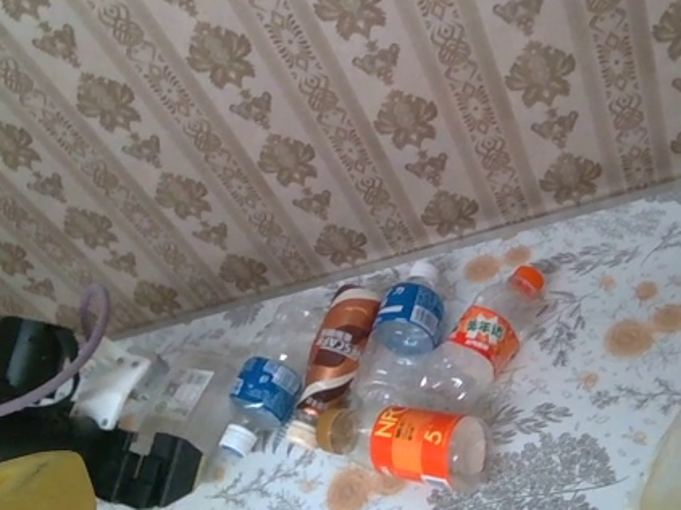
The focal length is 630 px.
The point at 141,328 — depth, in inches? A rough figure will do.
I'd say 36 in.
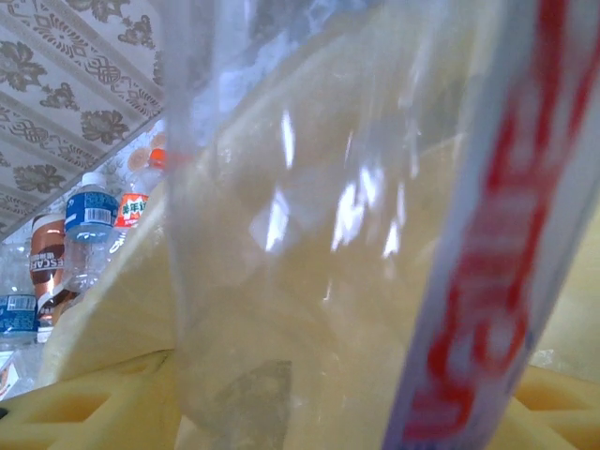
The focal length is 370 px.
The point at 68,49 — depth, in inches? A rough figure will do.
I'd say 18 in.
